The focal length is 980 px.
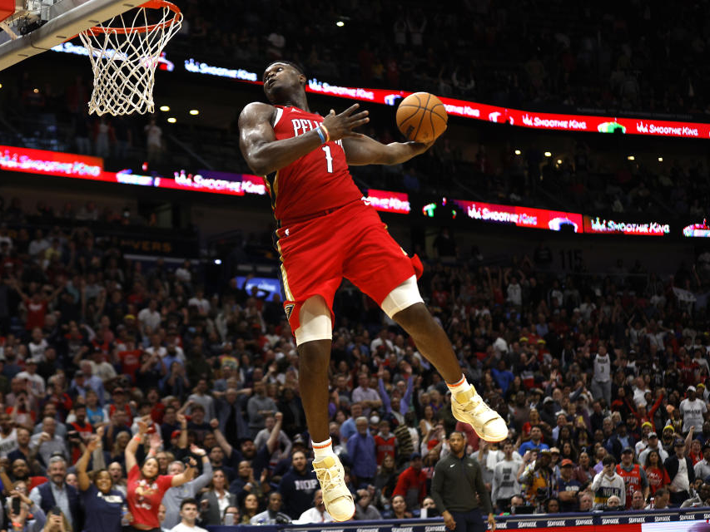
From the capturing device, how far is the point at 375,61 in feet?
88.3

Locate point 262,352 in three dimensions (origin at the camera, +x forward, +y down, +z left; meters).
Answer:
(15.62, 1.38, 1.47)

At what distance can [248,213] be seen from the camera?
2650cm

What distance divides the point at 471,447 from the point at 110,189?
1321cm

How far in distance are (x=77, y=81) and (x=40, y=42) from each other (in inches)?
646

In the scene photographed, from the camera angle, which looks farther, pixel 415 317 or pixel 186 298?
pixel 186 298

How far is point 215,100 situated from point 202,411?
15.7 m

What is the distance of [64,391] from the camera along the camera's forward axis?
12287 mm

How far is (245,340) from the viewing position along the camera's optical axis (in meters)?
16.2

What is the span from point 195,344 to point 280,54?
12.1 meters

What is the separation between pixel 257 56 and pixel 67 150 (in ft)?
18.8

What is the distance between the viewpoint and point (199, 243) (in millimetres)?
22196

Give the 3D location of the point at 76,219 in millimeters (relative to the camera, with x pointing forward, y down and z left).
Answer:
(19656, -925, 5570)

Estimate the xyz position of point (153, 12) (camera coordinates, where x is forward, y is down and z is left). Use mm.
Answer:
(7643, -1979, 1568)

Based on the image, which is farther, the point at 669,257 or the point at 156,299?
the point at 669,257

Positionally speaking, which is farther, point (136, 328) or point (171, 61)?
point (171, 61)

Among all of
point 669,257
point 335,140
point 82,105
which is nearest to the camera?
point 335,140

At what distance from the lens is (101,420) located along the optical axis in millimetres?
11942

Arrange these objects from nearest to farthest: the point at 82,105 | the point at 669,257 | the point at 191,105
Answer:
the point at 82,105 < the point at 191,105 < the point at 669,257

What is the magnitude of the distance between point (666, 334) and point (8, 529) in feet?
52.5

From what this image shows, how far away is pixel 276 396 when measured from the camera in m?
13.5

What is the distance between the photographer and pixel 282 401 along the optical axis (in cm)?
1318

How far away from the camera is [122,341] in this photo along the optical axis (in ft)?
46.6
